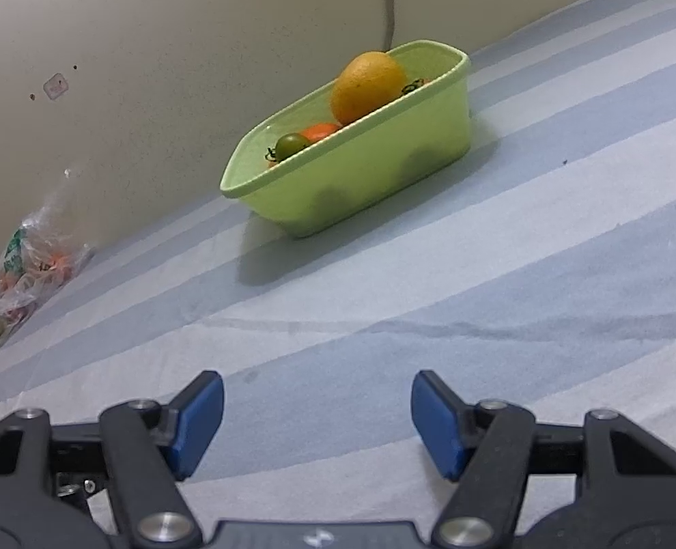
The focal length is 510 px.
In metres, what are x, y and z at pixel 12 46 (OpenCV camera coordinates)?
(-0.400, -0.281, 0.486)

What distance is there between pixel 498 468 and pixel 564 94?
0.288m

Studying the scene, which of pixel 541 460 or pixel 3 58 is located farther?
pixel 3 58

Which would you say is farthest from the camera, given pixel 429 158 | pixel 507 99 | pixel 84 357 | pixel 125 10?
pixel 125 10

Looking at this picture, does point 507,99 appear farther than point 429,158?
Yes

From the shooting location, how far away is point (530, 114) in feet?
0.961

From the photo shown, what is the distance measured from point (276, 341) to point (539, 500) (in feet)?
0.523

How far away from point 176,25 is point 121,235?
0.292m

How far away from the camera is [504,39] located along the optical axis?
0.474m

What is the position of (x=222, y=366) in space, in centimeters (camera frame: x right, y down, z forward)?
(-6.0, 4.8, 25.6)

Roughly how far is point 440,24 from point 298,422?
45.1 cm

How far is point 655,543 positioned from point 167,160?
61.1cm

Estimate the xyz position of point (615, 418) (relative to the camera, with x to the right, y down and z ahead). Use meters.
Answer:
(0.053, 0.028, 0.084)

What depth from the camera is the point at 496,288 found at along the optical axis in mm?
196

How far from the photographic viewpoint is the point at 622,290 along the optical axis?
0.521 ft

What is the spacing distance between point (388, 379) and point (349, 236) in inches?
4.72

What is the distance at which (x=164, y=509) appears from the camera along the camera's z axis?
0.202 ft

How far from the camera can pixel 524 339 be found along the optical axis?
0.169m

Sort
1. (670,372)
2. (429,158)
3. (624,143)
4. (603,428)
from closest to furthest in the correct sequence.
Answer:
(603,428) → (670,372) → (624,143) → (429,158)

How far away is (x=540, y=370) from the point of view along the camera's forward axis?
0.513ft

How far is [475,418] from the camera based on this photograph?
0.313 feet

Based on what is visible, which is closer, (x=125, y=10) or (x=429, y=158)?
(x=429, y=158)

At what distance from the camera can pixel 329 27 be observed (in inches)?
19.33
